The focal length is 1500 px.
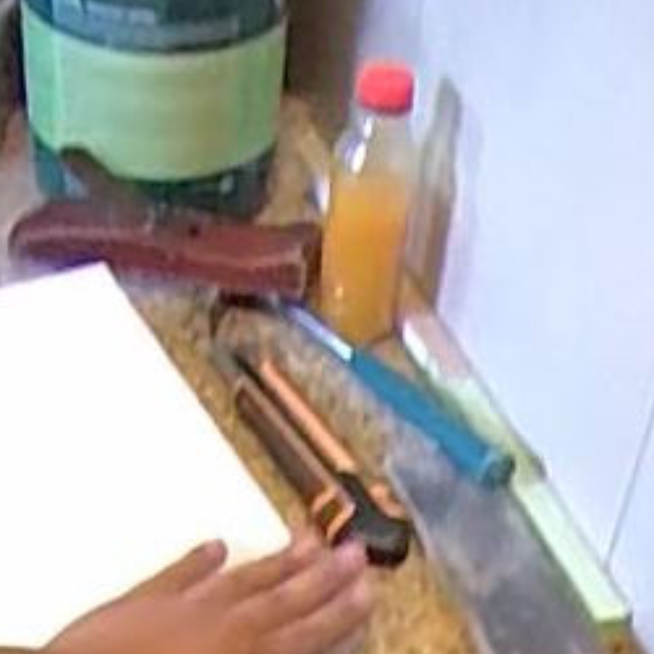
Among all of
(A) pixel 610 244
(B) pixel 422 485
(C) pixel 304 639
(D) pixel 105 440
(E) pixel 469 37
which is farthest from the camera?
(E) pixel 469 37

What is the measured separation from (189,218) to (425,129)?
0.553ft

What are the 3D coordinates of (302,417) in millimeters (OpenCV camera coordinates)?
(-14, 52, 871)

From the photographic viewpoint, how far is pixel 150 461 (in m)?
0.890

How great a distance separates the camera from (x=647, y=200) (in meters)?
1.015

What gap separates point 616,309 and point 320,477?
35.4 cm

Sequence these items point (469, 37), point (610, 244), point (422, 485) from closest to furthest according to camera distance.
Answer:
point (422, 485), point (610, 244), point (469, 37)

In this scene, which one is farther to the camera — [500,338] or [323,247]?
[500,338]

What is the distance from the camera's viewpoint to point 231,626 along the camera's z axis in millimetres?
674

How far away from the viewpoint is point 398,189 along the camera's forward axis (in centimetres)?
91.1

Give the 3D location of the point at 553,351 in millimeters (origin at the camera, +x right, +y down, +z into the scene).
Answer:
(174, 19, 1152)

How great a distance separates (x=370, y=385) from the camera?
915mm

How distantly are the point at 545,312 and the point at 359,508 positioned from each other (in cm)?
37.6

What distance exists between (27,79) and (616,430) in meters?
0.499

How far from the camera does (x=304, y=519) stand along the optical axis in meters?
0.815

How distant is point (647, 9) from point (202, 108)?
0.957 feet

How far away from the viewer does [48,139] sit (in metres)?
1.013

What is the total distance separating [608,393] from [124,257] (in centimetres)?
38.6

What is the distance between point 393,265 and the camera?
0.942 meters

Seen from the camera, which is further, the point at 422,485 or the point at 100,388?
the point at 100,388

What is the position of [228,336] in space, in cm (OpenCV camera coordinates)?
(-6.2, 0.6, 95.2)

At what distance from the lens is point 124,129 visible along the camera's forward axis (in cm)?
100.0

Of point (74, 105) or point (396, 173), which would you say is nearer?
point (396, 173)
